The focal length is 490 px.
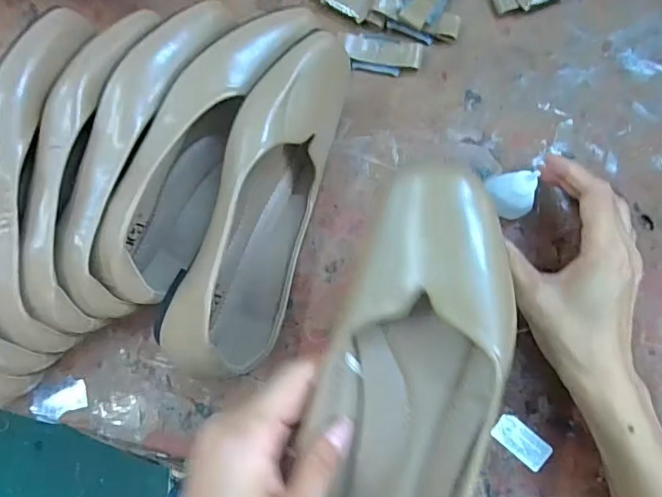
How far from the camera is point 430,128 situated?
0.38 m

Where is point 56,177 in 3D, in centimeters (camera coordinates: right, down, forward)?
(-17.4, -4.5, 31.1)

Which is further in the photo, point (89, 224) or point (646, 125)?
point (646, 125)

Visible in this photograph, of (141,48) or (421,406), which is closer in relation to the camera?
(421,406)

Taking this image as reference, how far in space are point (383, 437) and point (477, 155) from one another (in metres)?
0.22

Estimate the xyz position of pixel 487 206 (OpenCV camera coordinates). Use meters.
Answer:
(0.075, -0.020, 0.235)

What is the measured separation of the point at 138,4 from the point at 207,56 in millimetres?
134

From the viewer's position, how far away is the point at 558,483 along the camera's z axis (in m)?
0.34

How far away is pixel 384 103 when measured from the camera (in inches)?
14.97

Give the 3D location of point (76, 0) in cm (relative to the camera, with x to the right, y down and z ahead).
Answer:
(-21.4, -20.9, 41.4)

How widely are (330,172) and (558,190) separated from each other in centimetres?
16.8

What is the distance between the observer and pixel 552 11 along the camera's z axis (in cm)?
37.7

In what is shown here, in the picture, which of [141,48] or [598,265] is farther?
[141,48]

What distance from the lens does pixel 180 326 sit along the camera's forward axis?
30.4 cm

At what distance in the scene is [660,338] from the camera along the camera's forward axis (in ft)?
1.12

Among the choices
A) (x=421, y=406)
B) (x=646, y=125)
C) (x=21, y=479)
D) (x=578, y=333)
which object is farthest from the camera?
(x=21, y=479)

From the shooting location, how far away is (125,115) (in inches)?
12.71

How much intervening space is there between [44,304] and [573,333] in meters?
0.32

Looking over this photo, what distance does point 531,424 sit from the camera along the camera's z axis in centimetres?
34.3

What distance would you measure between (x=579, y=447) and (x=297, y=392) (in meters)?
0.23

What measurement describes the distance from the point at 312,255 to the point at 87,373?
0.629 ft

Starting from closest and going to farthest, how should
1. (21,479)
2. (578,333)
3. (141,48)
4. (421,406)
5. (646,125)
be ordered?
(421,406), (578,333), (141,48), (646,125), (21,479)

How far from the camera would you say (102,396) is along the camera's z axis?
36.8 centimetres
